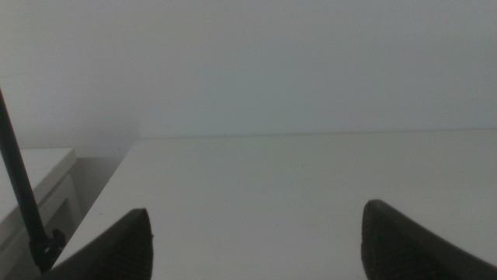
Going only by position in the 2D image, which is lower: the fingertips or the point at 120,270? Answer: the point at 120,270
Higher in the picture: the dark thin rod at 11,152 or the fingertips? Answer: the dark thin rod at 11,152
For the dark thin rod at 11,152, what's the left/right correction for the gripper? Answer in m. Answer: 0.286 m to the left
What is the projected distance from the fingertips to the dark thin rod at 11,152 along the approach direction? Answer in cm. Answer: 28.8 cm
